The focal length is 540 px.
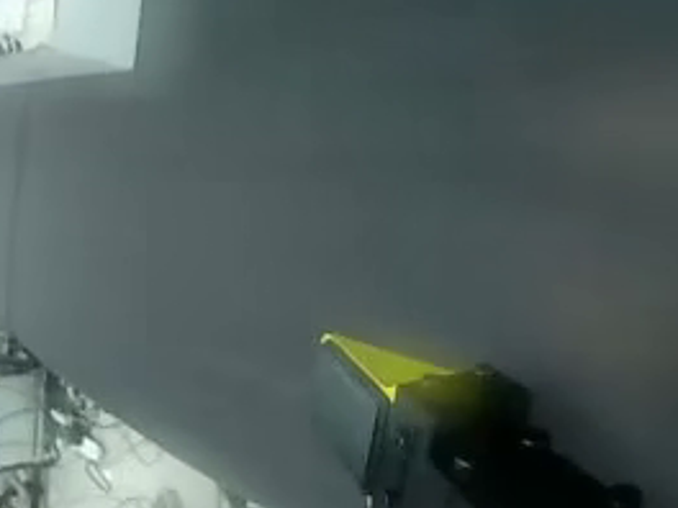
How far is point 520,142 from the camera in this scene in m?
0.305

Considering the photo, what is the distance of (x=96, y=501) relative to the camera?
1842 mm

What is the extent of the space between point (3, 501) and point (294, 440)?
8.524ft

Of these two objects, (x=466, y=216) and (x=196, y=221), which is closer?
(x=466, y=216)

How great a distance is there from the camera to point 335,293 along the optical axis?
37.8cm

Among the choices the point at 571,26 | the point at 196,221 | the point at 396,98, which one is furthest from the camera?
the point at 196,221

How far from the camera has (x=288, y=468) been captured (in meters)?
0.401

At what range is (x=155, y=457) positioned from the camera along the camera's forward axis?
1641mm

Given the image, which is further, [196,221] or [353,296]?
[196,221]

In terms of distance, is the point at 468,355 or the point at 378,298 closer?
the point at 468,355

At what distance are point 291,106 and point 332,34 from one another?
0.202ft

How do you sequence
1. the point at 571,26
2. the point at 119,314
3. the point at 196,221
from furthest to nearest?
the point at 119,314 > the point at 196,221 > the point at 571,26

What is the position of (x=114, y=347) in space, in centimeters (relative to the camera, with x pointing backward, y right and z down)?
(-51.8, -22.2, 10.2)

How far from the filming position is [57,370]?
0.587 metres

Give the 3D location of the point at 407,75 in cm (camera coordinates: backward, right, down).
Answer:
(-34.0, 4.9, -11.1)

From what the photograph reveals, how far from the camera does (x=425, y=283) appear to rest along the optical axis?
0.343 meters

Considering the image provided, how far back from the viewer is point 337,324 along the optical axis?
377 millimetres

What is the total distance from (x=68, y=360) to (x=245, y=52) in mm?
411

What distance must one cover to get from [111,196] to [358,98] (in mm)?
294

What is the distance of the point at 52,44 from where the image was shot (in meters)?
0.413

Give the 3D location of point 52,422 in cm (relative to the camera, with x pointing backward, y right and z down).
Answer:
(-194.0, -109.6, 74.2)

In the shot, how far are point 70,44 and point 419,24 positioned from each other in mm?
321

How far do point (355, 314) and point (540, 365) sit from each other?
0.132m
